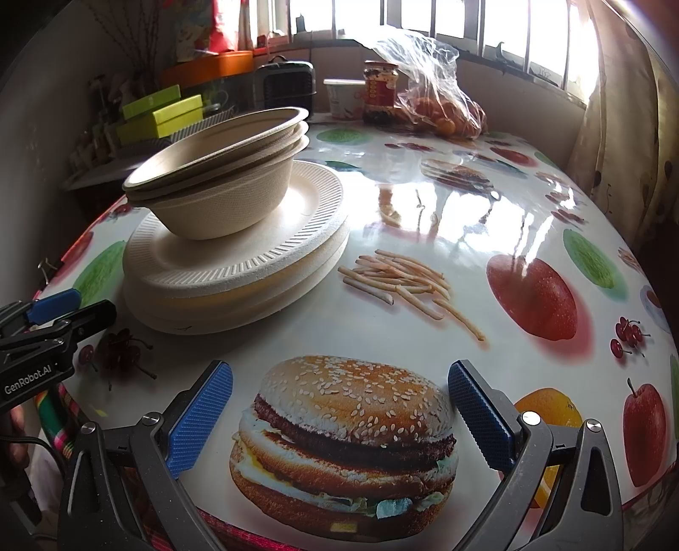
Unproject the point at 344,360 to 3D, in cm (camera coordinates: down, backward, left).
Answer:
(3.4, -12.1, -0.3)

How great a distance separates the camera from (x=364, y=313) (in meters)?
0.14

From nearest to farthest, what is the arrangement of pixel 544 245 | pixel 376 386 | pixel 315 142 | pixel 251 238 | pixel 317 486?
pixel 317 486, pixel 376 386, pixel 251 238, pixel 544 245, pixel 315 142

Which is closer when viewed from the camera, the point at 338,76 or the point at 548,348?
the point at 548,348

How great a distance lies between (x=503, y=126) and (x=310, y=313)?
30.72 inches

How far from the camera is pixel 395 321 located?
13.6 centimetres

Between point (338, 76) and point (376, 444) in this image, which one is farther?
point (338, 76)

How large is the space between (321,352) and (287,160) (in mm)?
103

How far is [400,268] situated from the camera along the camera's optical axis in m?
0.16

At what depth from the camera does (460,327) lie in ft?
0.43

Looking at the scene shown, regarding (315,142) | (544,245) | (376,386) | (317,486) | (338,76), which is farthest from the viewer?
(338,76)

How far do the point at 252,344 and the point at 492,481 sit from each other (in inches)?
5.30

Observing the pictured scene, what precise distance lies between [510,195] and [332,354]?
28.1cm

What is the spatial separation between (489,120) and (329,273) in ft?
2.40

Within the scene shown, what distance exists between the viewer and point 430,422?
0.10m

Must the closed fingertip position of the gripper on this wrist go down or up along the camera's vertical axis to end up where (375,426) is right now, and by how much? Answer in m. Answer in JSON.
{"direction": "down", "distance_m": 0.022}

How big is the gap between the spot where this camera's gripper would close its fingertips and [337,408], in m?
0.03

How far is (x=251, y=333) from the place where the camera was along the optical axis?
130mm

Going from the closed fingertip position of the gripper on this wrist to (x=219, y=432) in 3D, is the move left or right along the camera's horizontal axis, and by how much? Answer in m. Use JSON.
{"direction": "left", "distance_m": 0.054}

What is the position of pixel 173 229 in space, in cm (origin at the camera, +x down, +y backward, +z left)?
(-3.6, -13.6, 10.3)

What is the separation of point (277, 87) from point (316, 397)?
1.622ft

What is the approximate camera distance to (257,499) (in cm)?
7.5

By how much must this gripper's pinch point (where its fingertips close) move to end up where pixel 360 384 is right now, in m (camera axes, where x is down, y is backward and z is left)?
(0.007, 0.017, -0.008)

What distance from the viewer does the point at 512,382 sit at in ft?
0.35

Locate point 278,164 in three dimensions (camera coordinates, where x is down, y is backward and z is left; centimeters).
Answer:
(-6.5, -12.4, 3.2)

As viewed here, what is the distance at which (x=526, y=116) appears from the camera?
1.565ft

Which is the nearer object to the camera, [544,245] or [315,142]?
[544,245]
